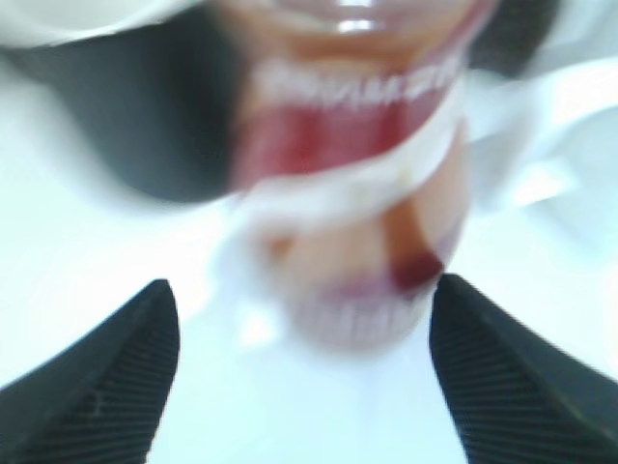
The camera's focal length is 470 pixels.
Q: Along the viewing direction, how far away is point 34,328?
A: Approx. 0.154 m
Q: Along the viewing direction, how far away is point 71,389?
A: Approx. 0.072 m
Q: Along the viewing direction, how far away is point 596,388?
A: Approx. 0.073 m
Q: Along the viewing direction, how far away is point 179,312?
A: Approx. 0.157 m
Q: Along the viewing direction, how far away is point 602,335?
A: Approx. 0.146 m
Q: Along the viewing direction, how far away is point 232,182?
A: Approx. 0.184 m
